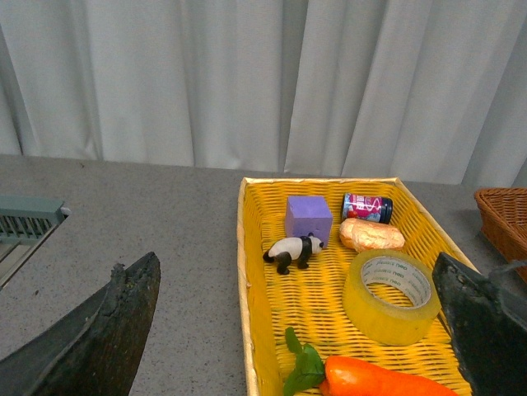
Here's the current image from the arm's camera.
1. Along the gripper's pointing direction, how far is the fingertip plane from the yellow basket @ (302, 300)? (in mm)
230
2. how far r the fingers from the tape
(in mm)
311
3. Are my finger tips less than 300 mm off from the bread roll?
Nope
4. What's the planar correction from the current tool axis to the yellow basket? (in mm) Count right and up as positive.
42, -260
